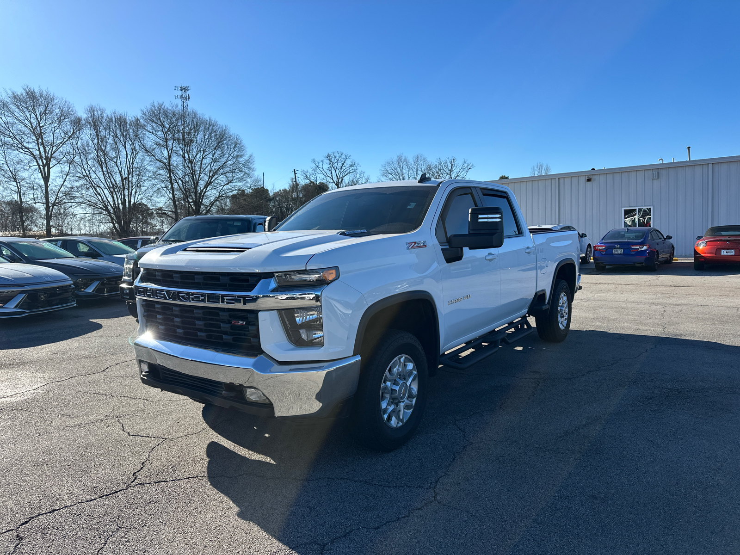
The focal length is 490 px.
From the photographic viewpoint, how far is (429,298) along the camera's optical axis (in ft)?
12.0

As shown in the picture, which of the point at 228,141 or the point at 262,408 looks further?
the point at 228,141

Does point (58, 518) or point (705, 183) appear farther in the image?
point (705, 183)

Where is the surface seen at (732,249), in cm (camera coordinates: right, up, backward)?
(1097, 83, -1491)

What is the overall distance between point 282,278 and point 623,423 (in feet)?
9.59

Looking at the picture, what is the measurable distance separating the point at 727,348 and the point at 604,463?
13.6ft

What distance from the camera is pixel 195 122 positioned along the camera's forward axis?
44594 mm

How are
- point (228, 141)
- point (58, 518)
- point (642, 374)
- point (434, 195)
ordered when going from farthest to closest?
point (228, 141) → point (642, 374) → point (434, 195) → point (58, 518)

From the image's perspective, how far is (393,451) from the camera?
11.4 ft

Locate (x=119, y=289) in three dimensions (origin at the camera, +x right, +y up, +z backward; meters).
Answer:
(-5.50, -0.27, -10.82)

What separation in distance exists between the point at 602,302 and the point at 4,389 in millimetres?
9907

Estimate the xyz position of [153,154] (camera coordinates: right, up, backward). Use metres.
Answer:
(-19.60, 11.15, -44.56)

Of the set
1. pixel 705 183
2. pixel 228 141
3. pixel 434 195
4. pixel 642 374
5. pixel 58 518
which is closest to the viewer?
pixel 58 518

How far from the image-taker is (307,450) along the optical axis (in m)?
3.52

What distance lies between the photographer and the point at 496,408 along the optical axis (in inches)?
168

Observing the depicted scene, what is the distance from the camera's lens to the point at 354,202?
4.54 meters

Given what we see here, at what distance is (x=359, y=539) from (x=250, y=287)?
4.91 ft

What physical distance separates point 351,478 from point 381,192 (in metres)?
2.49

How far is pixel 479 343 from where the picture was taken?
4707 millimetres

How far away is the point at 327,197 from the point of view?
4980 millimetres

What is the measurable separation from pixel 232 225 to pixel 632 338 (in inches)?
281

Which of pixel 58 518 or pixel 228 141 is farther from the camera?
pixel 228 141

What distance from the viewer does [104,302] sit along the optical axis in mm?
11656
